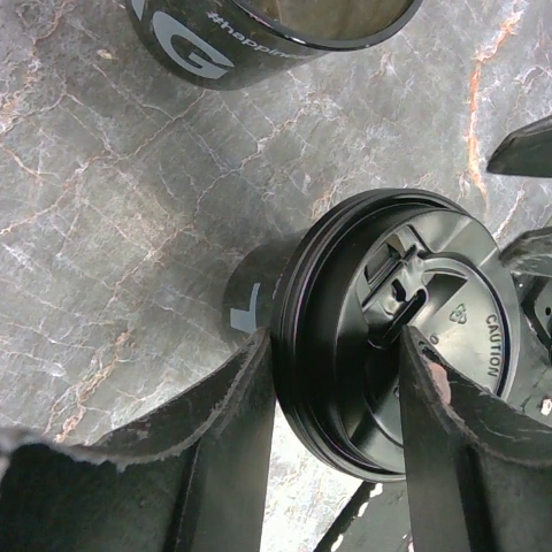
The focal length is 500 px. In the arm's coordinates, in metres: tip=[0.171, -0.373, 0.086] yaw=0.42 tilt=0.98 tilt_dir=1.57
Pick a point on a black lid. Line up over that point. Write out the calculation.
Black lid: at (393, 267)
Where the gripper would land: (335, 339)
Error right in the image ≈ 0.005 m
Error up in the image ≈ 0.022 m
Image right, in the arm's axes = (cos(yaw), sin(yaw)) = (cos(0.42), sin(0.42)) = (0.913, 0.408)
Image up, in the arm's axes = (-sin(yaw), cos(yaw)) = (-0.408, 0.913)
Move = error right × image right + error up × image up = 0.005 × (0.913, 0.408) + 0.022 × (-0.408, 0.913) = (-0.004, 0.022) m
Target = tip + move = (0.171, -0.373) + (-0.004, 0.022) = (0.167, -0.351) m
Length of the move = √((-0.004)² + 0.022²) = 0.022 m
Lined up already (within 0.02 m)? 0.022 ≥ 0.02, so no
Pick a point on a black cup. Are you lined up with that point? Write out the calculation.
Black cup: at (224, 43)
Where the gripper would land: (335, 339)
Error right in the image ≈ -0.029 m
Error up in the image ≈ 0.087 m
Image right, in the arm's axes = (cos(yaw), sin(yaw)) = (cos(0.42), sin(0.42)) = (0.913, 0.408)
Image up, in the arm's axes = (-sin(yaw), cos(yaw)) = (-0.408, 0.913)
Move = error right × image right + error up × image up = -0.029 × (0.913, 0.408) + 0.087 × (-0.408, 0.913) = (-0.062, 0.068) m
Target = tip + move = (0.171, -0.373) + (-0.062, 0.068) = (0.109, -0.305) m
Length of the move = √((-0.062)² + 0.068²) = 0.092 m
Lined up (within 0.02 m)? 0.092 ≥ 0.02, so no
